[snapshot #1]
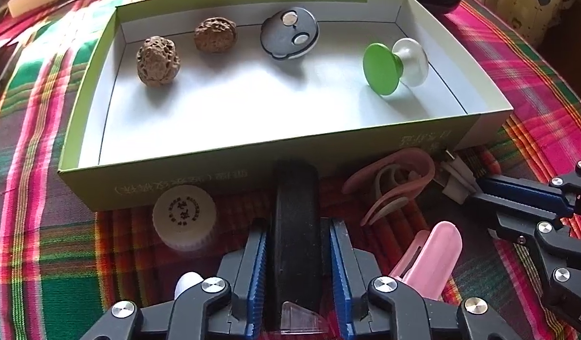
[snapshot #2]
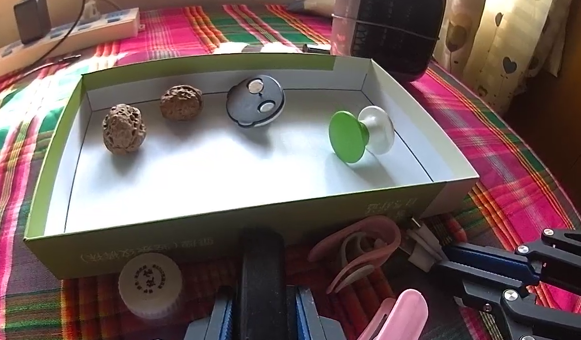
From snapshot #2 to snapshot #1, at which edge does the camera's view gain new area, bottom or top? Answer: bottom
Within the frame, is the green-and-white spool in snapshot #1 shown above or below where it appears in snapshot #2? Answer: above
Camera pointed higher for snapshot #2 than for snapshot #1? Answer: yes
